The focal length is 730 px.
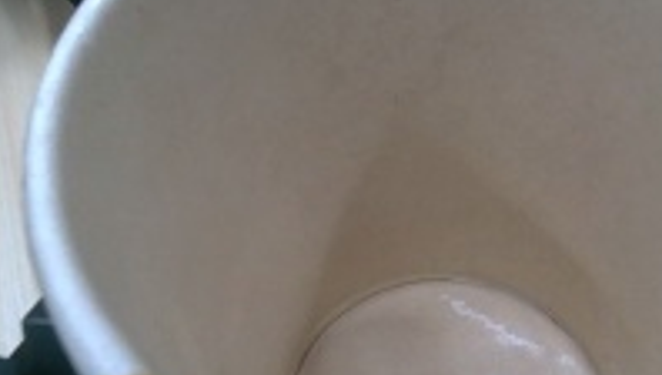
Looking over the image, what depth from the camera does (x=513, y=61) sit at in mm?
125

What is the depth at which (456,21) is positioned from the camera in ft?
0.399

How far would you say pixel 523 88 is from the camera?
12.9 cm

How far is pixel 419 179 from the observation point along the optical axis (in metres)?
0.157

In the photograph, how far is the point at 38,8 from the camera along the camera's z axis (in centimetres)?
39.5

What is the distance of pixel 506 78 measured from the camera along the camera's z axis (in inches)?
5.07

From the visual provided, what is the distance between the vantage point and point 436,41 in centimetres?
12.6

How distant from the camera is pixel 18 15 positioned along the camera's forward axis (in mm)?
391
